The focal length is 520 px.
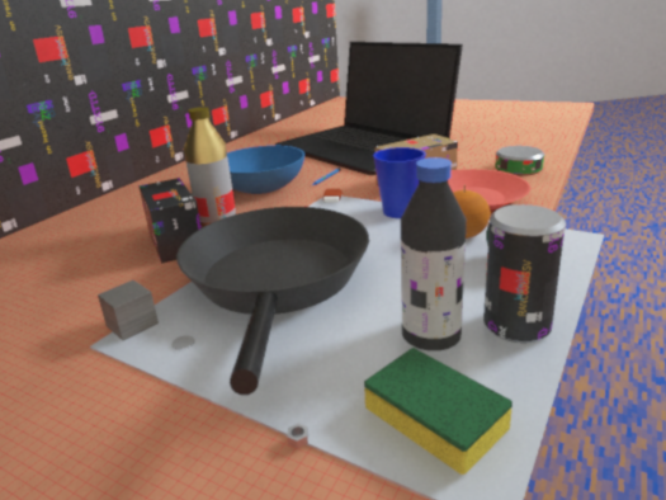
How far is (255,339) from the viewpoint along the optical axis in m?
0.440

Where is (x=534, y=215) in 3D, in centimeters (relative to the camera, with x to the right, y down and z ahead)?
(18.8, -3.3, 49.3)

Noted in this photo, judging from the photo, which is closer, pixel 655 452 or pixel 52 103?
pixel 52 103

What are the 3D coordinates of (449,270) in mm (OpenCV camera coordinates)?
(106, 19, 480)

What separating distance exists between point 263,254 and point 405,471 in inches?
15.40

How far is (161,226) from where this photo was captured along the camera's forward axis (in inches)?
27.87

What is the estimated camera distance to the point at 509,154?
960mm

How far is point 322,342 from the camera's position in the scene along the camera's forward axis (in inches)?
21.30

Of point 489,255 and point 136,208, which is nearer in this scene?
point 489,255

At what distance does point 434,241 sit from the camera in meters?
0.465

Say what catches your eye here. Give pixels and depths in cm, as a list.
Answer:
- box (169, 216): 70.7 cm
- bottle (208, 169): 77.4 cm
- laptop (388, 102): 122.5 cm
- bowl (261, 163): 104.4 cm

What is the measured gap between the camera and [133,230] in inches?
33.21

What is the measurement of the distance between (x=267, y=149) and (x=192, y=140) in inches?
11.46

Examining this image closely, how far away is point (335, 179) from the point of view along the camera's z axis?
1.004 metres

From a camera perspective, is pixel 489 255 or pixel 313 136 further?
pixel 313 136

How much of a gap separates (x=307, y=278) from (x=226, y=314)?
0.365 ft

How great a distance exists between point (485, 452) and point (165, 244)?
0.496 metres

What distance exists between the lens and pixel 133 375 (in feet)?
1.692
